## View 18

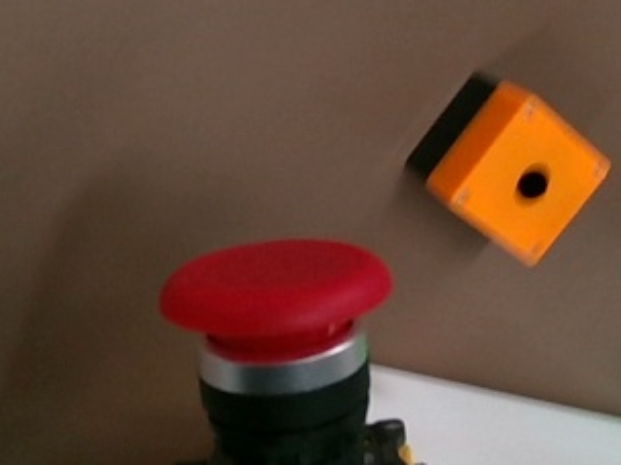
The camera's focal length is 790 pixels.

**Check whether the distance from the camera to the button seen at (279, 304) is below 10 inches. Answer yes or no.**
Yes.

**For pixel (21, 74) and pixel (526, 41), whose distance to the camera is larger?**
pixel (526, 41)

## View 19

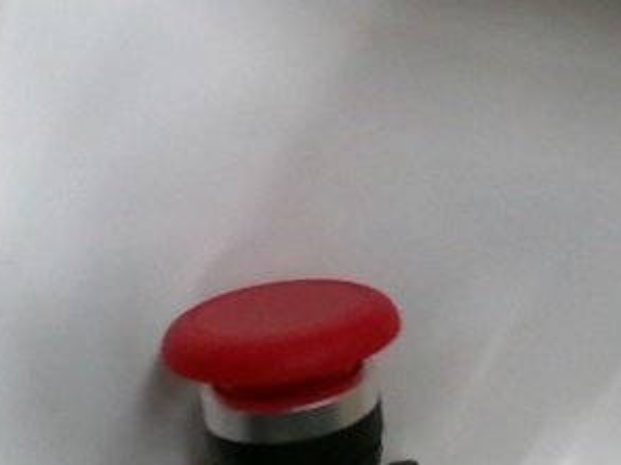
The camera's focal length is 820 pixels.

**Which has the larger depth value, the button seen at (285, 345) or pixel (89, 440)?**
pixel (89, 440)

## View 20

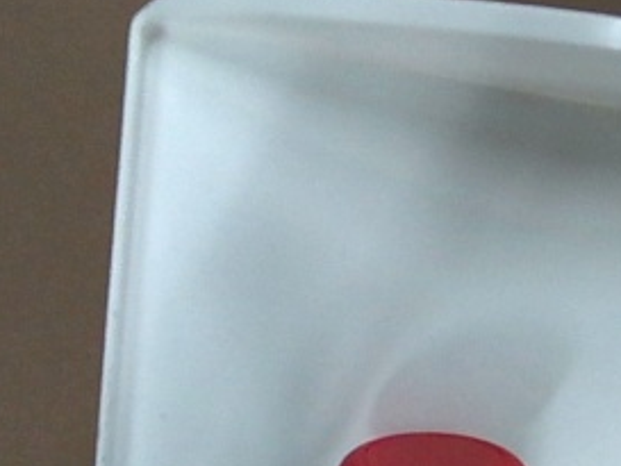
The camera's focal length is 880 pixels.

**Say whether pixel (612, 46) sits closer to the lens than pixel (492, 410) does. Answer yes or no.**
Yes.

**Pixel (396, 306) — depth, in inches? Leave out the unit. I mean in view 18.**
20.6

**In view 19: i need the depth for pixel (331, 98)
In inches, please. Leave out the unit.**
5.8

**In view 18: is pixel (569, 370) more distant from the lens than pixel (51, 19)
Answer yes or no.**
Yes.

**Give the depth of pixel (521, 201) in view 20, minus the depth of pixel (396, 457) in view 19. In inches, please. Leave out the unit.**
1.0

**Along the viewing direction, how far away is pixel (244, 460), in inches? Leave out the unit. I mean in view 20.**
7.4

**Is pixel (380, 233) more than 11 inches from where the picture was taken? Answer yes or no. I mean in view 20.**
No.

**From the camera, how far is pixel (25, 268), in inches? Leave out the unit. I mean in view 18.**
17.3

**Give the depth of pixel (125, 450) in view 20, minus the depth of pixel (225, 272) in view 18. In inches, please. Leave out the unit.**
2.0

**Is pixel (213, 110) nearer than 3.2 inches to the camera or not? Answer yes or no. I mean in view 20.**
No.

